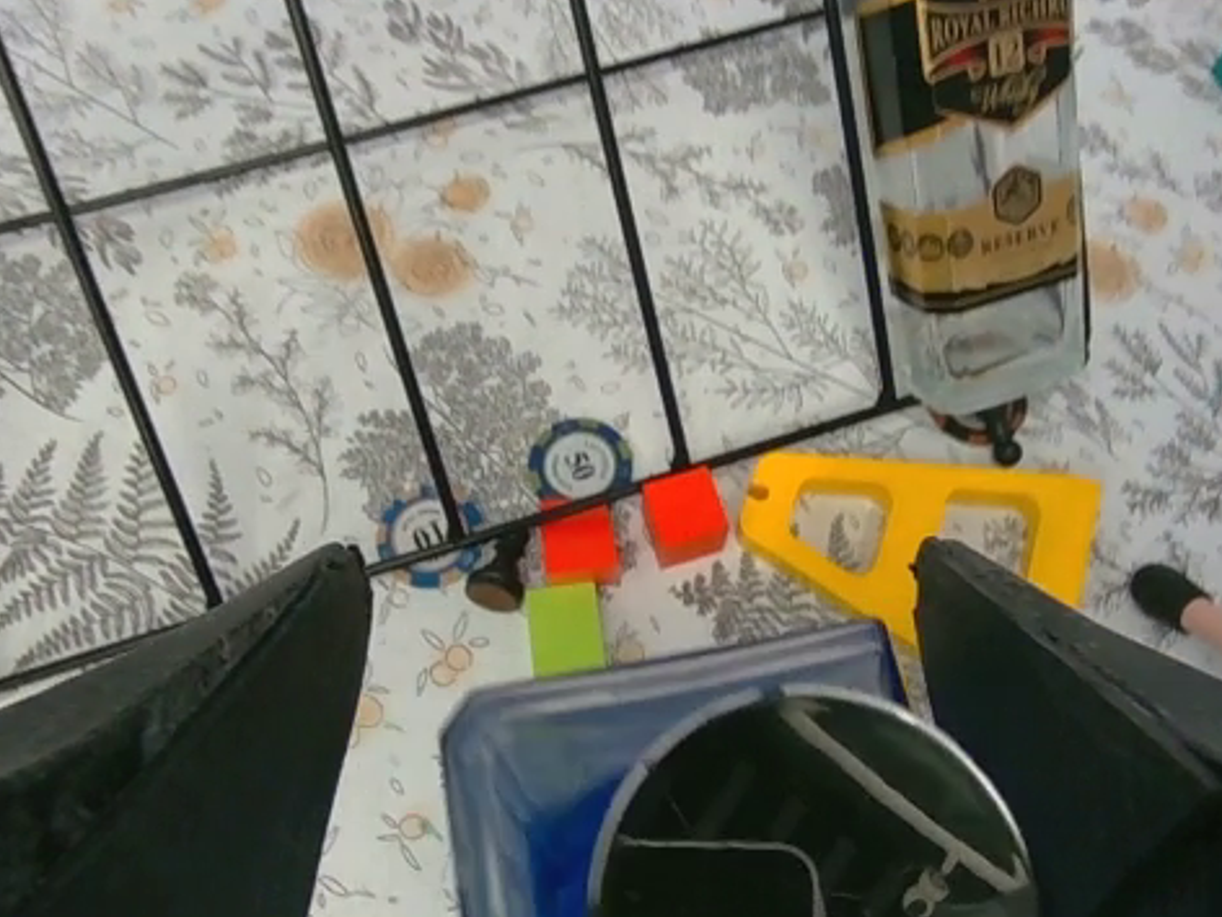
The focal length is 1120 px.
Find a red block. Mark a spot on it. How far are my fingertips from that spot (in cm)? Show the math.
Where the fingertips would meet: pixel (638, 568), depth ≈ 14.9 cm
Red block: pixel (684, 509), depth ≈ 39.8 cm
Forward = object depth - fingertip depth = 39.8 - 14.9 = 24.9 cm
Right of the fingertips ≈ 1.5 cm
Down from the fingertips ≈ 1.0 cm
Distance = sqrt(forward^2 + right^2 + down^2) = sqrt(24.9^2 + 1.5^2 + 1.0^2) = 25.0 cm
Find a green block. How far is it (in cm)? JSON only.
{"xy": [563, 604], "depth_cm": 39.5}
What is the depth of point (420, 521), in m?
0.417
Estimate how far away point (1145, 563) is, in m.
0.420
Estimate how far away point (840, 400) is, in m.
0.446
